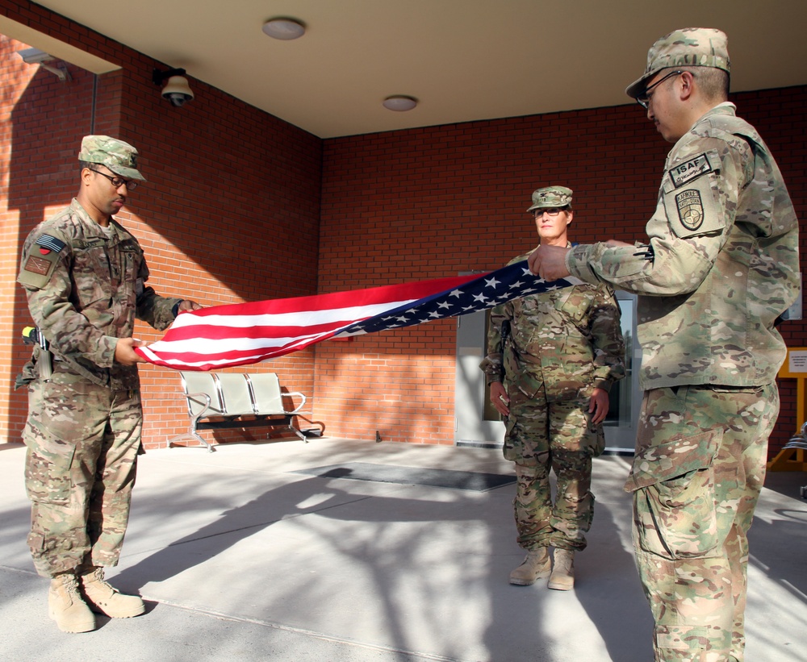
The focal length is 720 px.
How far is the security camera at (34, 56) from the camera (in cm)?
784.4
